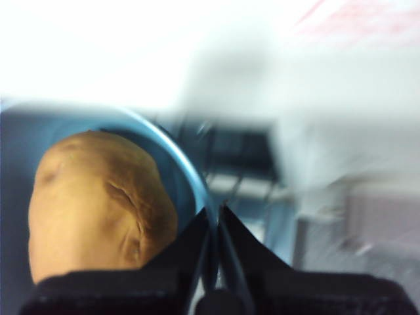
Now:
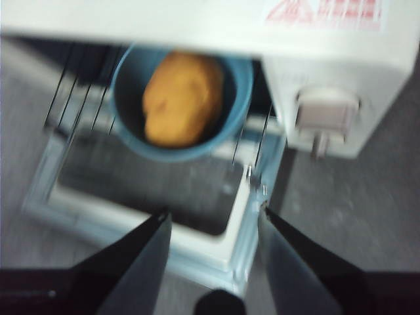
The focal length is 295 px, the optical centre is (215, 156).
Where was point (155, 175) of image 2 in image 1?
hidden
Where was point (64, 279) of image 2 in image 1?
on the gripper
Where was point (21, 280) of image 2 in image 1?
on the gripper
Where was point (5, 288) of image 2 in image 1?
on the gripper
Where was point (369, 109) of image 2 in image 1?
out of view
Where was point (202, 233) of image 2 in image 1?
out of view
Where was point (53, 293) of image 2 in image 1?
on the gripper
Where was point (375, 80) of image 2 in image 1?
out of view
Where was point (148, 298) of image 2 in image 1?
on the gripper
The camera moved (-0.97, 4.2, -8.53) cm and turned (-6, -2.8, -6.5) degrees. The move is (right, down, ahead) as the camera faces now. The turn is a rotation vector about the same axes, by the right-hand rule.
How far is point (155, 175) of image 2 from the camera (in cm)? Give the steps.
Same point in image 1: hidden, so can't triangulate
Depth ≈ 37.3 cm
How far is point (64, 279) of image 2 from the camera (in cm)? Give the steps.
Same point in image 1: it moves with the camera, so can't triangulate
Depth ≈ 5.6 cm
